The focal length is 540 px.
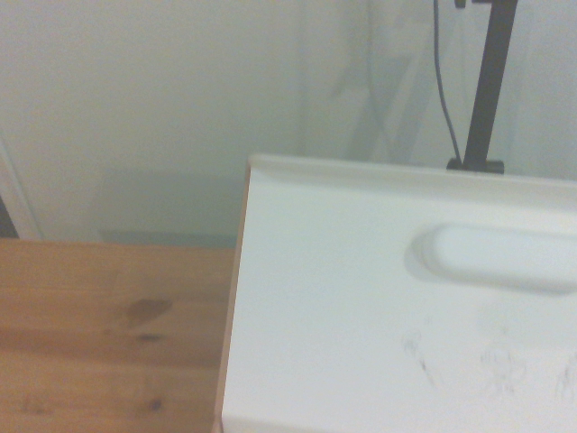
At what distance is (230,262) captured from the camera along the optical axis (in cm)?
68.0

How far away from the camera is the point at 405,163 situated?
3.072 ft
